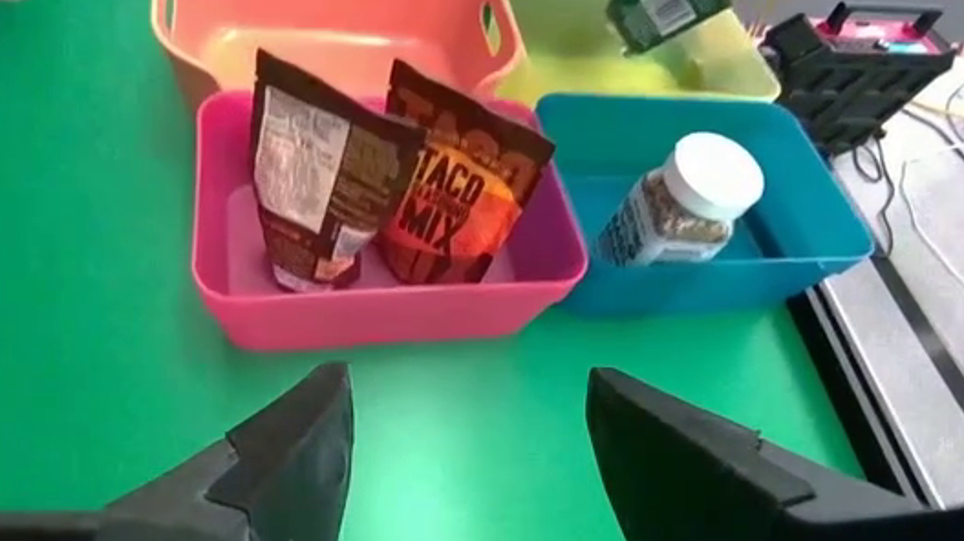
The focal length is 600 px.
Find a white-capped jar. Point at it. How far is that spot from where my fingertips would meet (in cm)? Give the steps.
Where the fingertips would meet: at (479, 388), depth ≈ 10.9 cm
White-capped jar: at (677, 201), depth ≈ 28.4 cm
Forward = object depth − fingertip depth = 28.4 − 10.9 = 17.5 cm
Right of the fingertips ≈ 11.2 cm
Down from the fingertips ≈ -6.0 cm
Distance = √(forward² + right² + down²) = √(17.5² + 11.2² + (-6.0)²) = 21.6 cm
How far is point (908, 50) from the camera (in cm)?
157.1
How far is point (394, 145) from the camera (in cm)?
24.9
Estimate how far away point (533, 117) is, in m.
0.342
